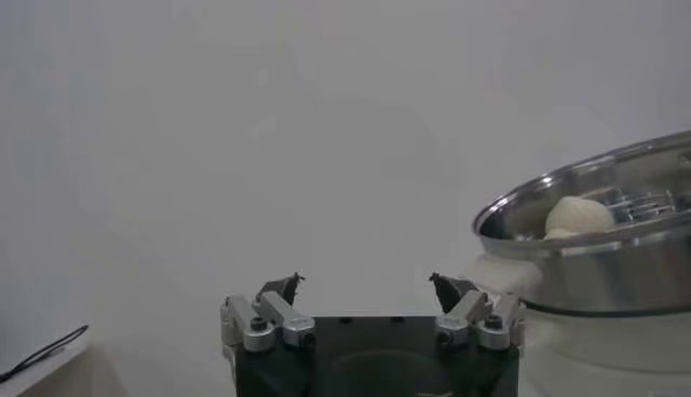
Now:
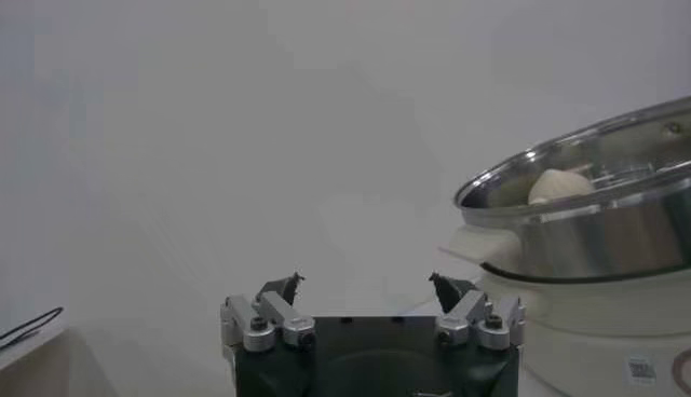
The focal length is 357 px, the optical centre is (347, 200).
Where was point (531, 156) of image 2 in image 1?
[548, 182]
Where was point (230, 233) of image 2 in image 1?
[249, 253]
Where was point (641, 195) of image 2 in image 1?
[663, 234]
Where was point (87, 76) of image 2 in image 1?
[116, 102]
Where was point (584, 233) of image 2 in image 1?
[605, 268]
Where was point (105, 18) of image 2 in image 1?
[134, 48]
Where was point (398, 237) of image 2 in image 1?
[414, 258]
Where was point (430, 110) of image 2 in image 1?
[445, 133]
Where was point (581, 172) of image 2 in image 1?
[598, 197]
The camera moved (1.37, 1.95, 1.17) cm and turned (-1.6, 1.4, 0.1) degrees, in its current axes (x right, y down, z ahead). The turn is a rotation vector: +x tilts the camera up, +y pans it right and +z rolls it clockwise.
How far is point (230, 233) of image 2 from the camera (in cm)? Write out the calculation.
Match in image 1: (249, 253)
Lens distortion: small
Corrected for the turn = (249, 253) rotated by (1.6, -1.4, -0.1) degrees = (240, 243)
Shift in x = 240 - 230 = 10 px
Pixels from centre = 240 - 347 = -107 px
Depth = (focal length * move right - pixels from centre * move ahead) / shift = (357 * 1.37 - (-107) * 1.17) / 10 = (489.09 - (-125.19)) / 10 = 614.28 / 10 = 61.4 cm
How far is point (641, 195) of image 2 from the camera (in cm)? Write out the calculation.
Match in image 1: (663, 234)
Lens distortion: small
Corrected for the turn = (663, 234) rotated by (1.6, -1.4, -0.1) degrees = (647, 223)
Shift in y = 223 - 195 = 28 px
Pixels from centre = 223 - 200 = 23 px
Depth = (focal length * move down - pixels from centre * move ahead) / shift = (357 * 1.95 - 23 * 1.17) / 28 = (696.15 - 26.91) / 28 = 669.24 / 28 = 23.9 cm
